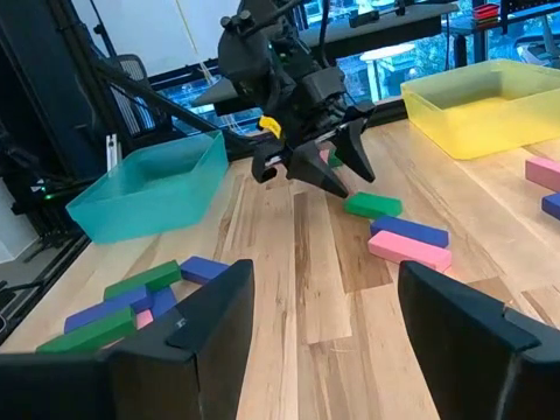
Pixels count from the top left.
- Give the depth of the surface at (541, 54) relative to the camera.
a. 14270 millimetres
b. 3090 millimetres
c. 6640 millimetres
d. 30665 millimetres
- b.
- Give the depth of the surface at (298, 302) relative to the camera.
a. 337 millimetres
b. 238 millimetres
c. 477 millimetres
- a.
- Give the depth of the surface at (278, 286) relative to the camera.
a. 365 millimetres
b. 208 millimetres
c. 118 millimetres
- a.
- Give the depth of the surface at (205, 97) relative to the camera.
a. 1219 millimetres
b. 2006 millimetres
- a.
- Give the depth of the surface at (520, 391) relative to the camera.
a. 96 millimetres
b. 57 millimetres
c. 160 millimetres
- b.
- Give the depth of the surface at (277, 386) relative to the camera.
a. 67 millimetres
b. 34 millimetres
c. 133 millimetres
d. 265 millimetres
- d.
